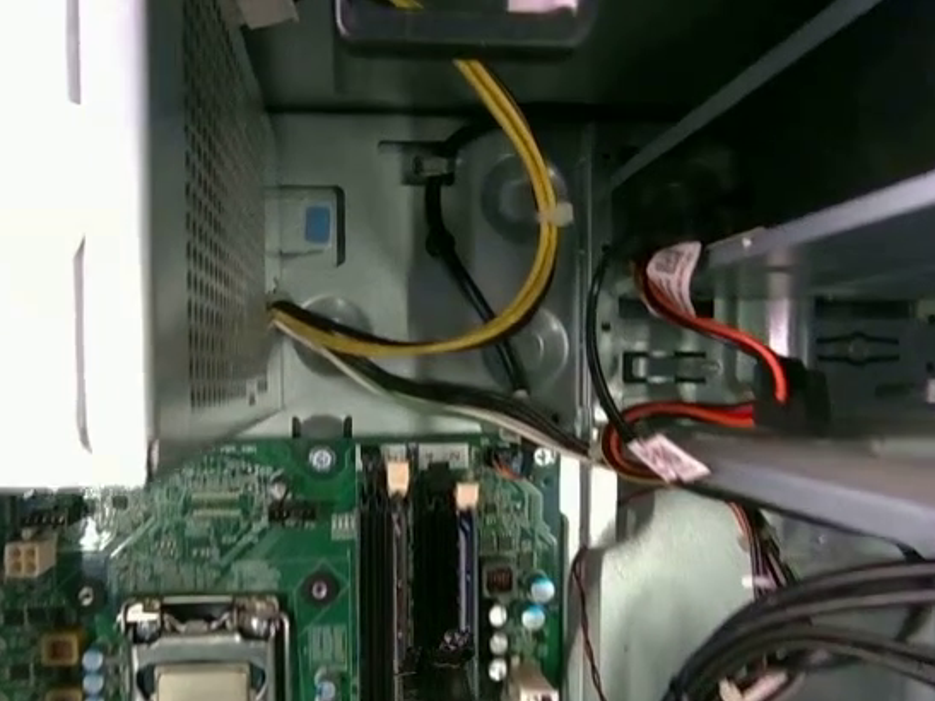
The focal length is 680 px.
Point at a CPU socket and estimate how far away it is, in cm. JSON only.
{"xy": [209, 655], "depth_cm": 21.7}
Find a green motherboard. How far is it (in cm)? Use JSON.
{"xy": [53, 647], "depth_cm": 21.4}
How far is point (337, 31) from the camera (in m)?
0.081
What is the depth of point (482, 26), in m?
0.081
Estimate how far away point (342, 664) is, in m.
0.227
